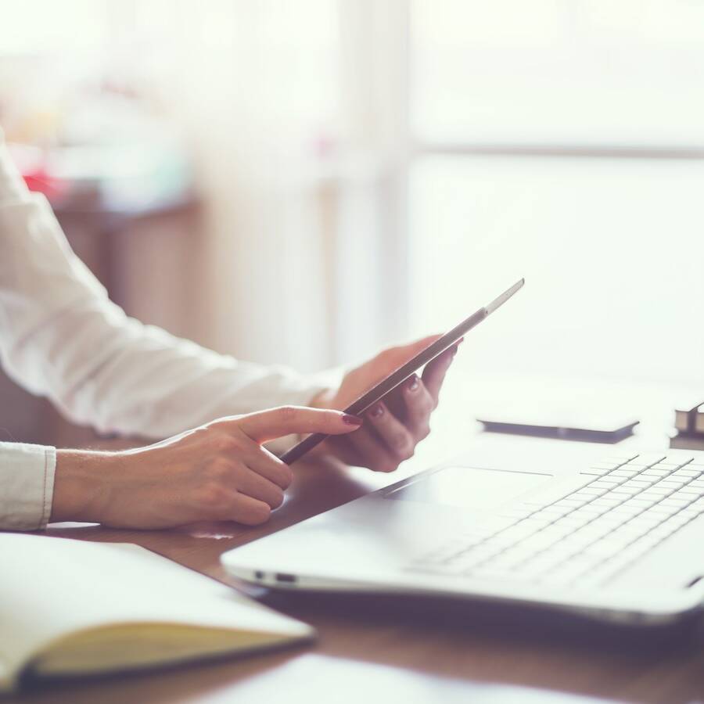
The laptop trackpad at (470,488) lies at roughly 1.009 m from the camera.
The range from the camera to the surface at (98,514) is 1.007 m.
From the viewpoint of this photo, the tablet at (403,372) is 0.998 m away.
